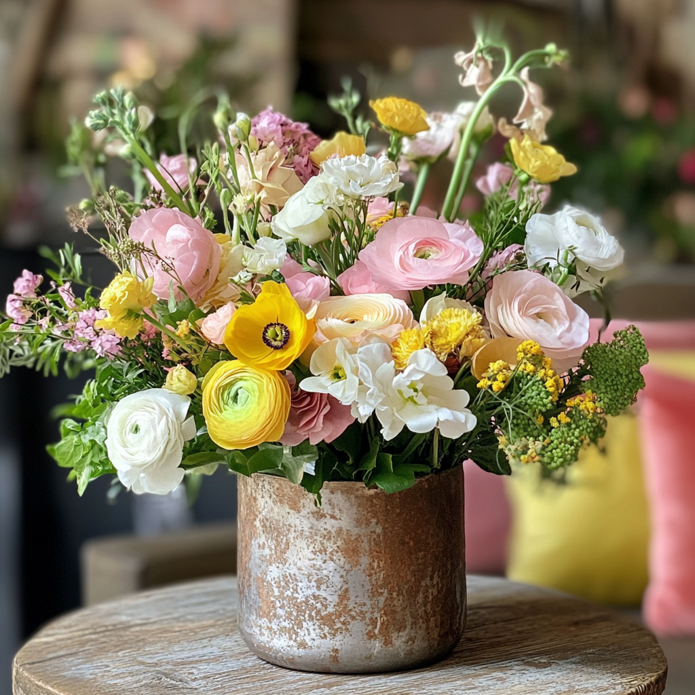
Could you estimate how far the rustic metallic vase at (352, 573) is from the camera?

Looks like 111.5 centimeters.

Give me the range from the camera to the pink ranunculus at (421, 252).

About 106.0 centimeters from the camera.

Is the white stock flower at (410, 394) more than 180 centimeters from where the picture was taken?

no

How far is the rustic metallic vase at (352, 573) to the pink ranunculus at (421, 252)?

Looks like 24.8 centimeters.

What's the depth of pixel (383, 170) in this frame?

It's 104.7 centimeters away.

